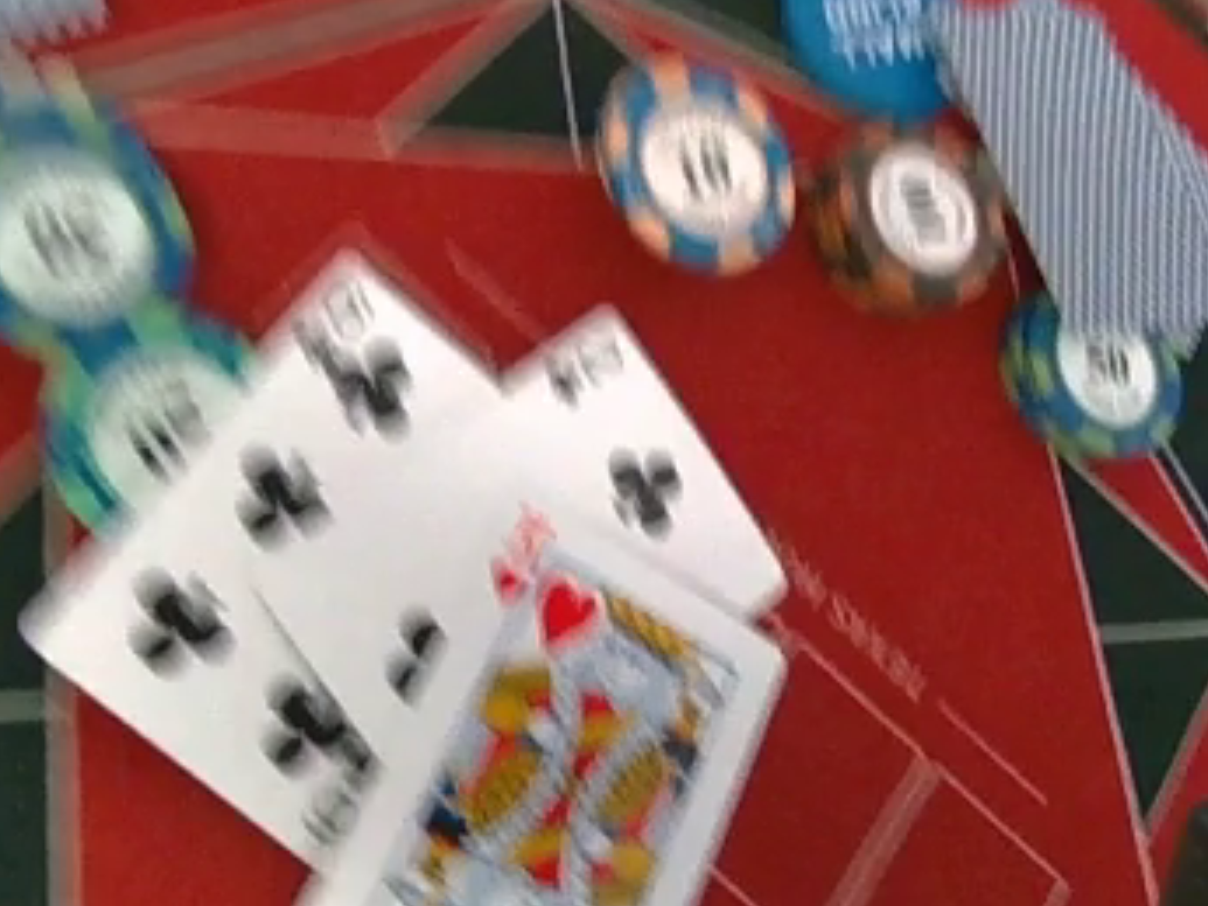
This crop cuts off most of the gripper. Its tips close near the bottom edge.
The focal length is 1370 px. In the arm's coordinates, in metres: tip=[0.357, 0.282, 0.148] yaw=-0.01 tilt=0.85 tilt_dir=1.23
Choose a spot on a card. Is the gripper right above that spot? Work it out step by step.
Card: at (509, 890)
Spot straight below the gripper: (236, 896)
Error right in the picture: about 0.043 m
Error up in the picture: about 0.001 m
Picture right, in the arm's axes = (cos(yaw), sin(yaw)) = (cos(-0.01), sin(-0.01)) = (1.000, -0.010)
Picture up, in the arm's axes = (-sin(yaw), cos(yaw)) = (0.010, 1.000)
Move = error right * picture right + error up * picture up = 0.043 * (1.000, -0.010) + 0.001 * (0.010, 1.000) = (0.043, 0.001) m
Target = tip + move = (0.357, 0.282) + (0.043, 0.001) = (0.400, 0.283) m
Distance to move = sqrt(0.043^2 + 0.001^2) = 0.043 m
Lined up (within 0.02 m)? 0.043 >= 0.02, so no
